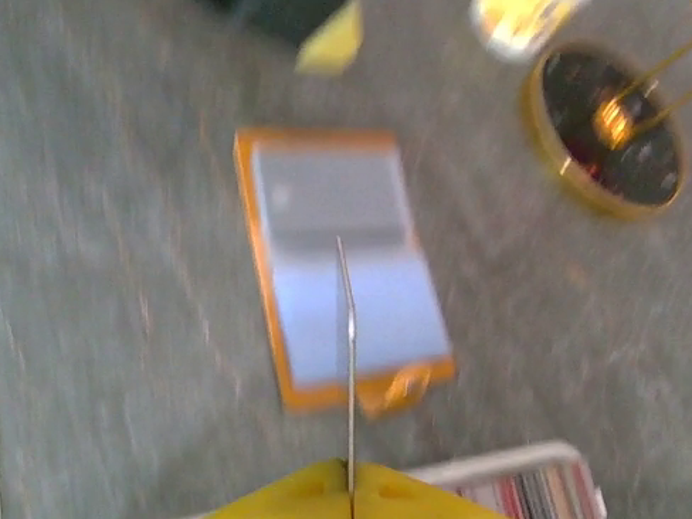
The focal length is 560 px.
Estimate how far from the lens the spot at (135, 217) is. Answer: 29.0 centimeters.
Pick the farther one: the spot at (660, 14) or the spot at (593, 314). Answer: The spot at (660, 14).
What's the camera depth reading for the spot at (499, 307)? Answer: 35.8 centimeters.
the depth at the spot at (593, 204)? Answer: 41.6 centimeters.
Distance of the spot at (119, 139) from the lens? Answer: 30.3 centimeters.
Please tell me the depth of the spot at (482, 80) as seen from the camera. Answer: 42.8 centimeters.
